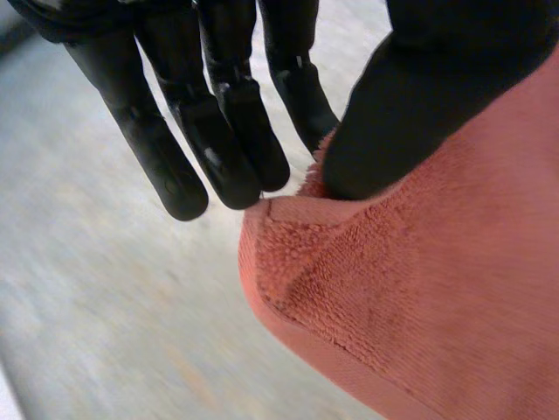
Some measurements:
The 3D distance between the point at (12, 180) and the point at (187, 343) comes to 21.4 inches.
From the camera, the point at (59, 78) is more distant than the point at (46, 180) by 6.0 inches.
The point at (269, 384) lies at a distance from the point at (195, 375) of about 4.3 inches.
The depth of the point at (269, 384) is 18.1 inches.
